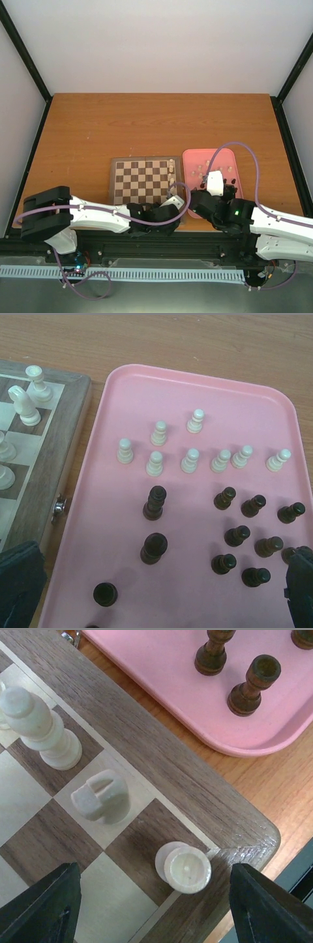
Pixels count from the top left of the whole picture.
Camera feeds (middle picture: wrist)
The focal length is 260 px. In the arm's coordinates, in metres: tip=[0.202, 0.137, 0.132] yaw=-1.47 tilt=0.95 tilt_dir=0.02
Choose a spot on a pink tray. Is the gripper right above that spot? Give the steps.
Pink tray: pixel (118, 563)
Where the gripper would land: (150, 586)
Offset right in the picture ≈ -0.025 m
Offset up in the picture ≈ 0.017 m
Picture right, in the arm's axes = (cos(yaw), sin(yaw)) = (cos(-1.47), sin(-1.47)) = (0.101, -0.995)
Picture up, in the arm's axes = (-sin(yaw), cos(yaw)) = (0.995, 0.101)
Move = offset right * picture right + offset up * picture up = -0.025 * (0.101, -0.995) + 0.017 * (0.995, 0.101) = (0.014, 0.027) m
New position = tip + move = (0.202, 0.137) + (0.014, 0.027) = (0.216, 0.164) m
Length of the move = sqrt(0.014^2 + 0.027^2) = 0.030 m
Lined up (within 0.02 m)? 0.030 >= 0.02, so no
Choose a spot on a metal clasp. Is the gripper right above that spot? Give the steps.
Metal clasp: pixel (58, 507)
Where the gripper would land: (150, 586)
Offset right in the picture ≈ -0.078 m
Offset up in the picture ≈ 0.056 m
Picture right, in the arm's axes = (cos(yaw), sin(yaw)) = (cos(-1.47), sin(-1.47)) = (0.101, -0.995)
Picture up, in the arm's axes = (-sin(yaw), cos(yaw)) = (0.995, 0.101)
Move = offset right * picture right + offset up * picture up = -0.078 * (0.101, -0.995) + 0.056 * (0.995, 0.101) = (0.048, 0.083) m
New position = tip + move = (0.202, 0.137) + (0.048, 0.083) = (0.250, 0.220) m
Length of the move = sqrt(0.048^2 + 0.083^2) = 0.096 m
Lined up (within 0.02 m)? 0.096 >= 0.02, so no
